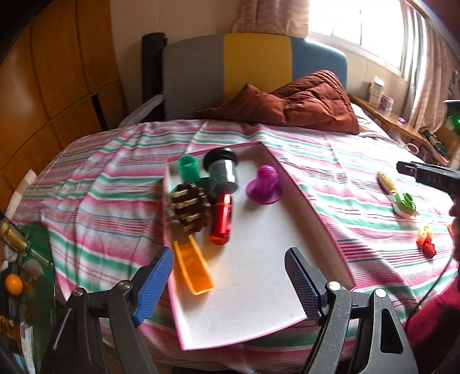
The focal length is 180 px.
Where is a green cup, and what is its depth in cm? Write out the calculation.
Location: (188, 169)
Endpoints: (178, 170), (198, 167)
Size in the image = √((198 - 178)² + (170 - 167)²) = 20 px
Actual size ≈ 2.9 cm
Distance = focal length × actual size / size in the image = 180 × 2.9 / 20 = 26.1 cm
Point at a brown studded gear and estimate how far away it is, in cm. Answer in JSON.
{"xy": [188, 209], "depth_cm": 20.8}
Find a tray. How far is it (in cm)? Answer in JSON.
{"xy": [258, 288], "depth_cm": 18.1}
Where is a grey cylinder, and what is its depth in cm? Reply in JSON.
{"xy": [222, 173], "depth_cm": 24.9}
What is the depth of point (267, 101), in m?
0.411
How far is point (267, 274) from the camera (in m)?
0.190
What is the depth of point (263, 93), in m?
0.408
